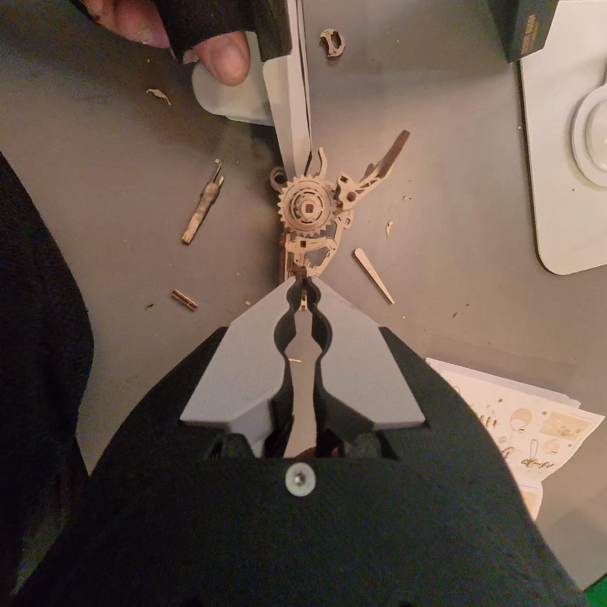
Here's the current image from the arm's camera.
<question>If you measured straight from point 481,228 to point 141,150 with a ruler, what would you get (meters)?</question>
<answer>0.265</answer>
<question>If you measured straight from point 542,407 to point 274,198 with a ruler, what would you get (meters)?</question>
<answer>0.278</answer>
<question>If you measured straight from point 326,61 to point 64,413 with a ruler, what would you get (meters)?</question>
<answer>0.280</answer>
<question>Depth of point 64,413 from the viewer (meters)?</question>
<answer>0.139</answer>
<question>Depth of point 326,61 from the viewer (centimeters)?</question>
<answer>18.3</answer>
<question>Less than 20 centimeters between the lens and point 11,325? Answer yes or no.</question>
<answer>Yes</answer>
